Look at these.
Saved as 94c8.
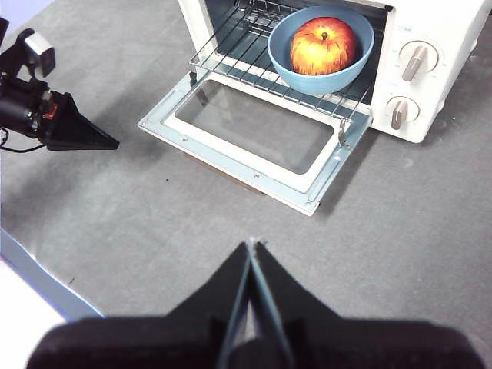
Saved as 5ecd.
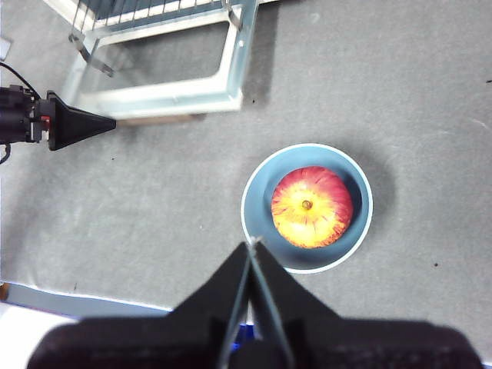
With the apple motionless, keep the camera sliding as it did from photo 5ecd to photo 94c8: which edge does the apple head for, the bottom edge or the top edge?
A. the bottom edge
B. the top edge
B
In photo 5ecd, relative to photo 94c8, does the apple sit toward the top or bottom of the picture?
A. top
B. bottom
B
